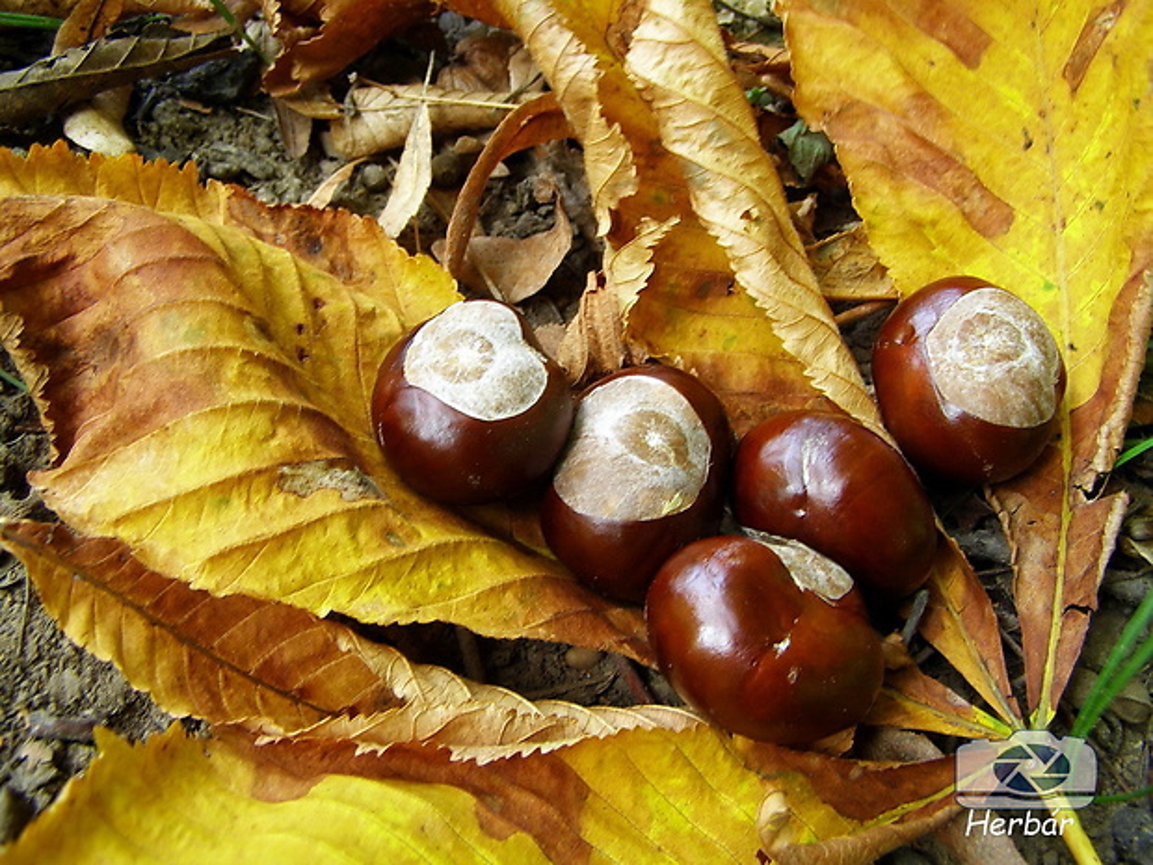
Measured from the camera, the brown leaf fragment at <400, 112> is 26.1 centimeters away.
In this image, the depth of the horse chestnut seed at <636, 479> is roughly 20.6 centimeters.
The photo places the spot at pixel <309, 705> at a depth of 20.0 centimeters.
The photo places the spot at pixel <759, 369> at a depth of 22.7 centimeters.
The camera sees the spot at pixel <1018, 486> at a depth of 21.9 centimeters.
